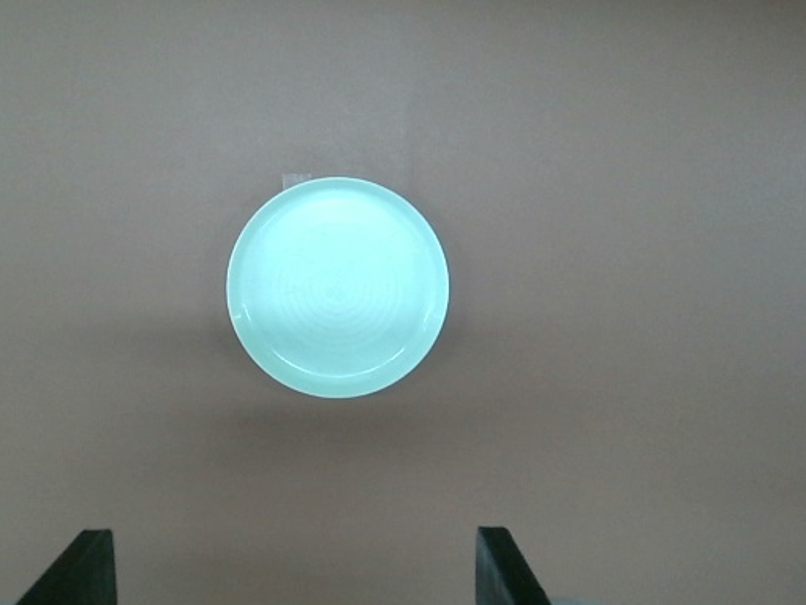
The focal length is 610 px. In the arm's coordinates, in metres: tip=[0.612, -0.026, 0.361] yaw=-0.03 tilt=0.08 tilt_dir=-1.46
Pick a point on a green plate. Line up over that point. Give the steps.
Green plate: at (338, 286)
Spot straight below the gripper: (317, 312)
Error right in the picture ≈ 0.019 m
Error up in the picture ≈ 0.022 m
Picture right, in the arm's axes = (cos(yaw), sin(yaw)) = (cos(-0.03), sin(-0.03)) = (1.000, -0.030)
Picture up, in the arm's axes = (-sin(yaw), cos(yaw)) = (0.030, 1.000)
Move = error right × picture right + error up × picture up = 0.019 × (1.000, -0.030) + 0.022 × (0.030, 1.000) = (0.020, 0.021) m
New position = tip + move = (0.612, -0.026) + (0.020, 0.021) = (0.632, -0.005) m
Length of the move = √(0.020² + 0.021²) = 0.029 m
Lined up already (within 0.02 m)? 0.029 ≥ 0.02, so no
